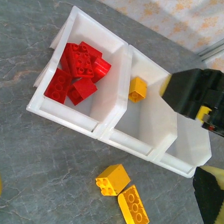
Does the TCP fall short of the tray at (129, 143) after 4 inches along its heading?
Yep
left or right of the gripper, the tray at (129, 143)?
Right
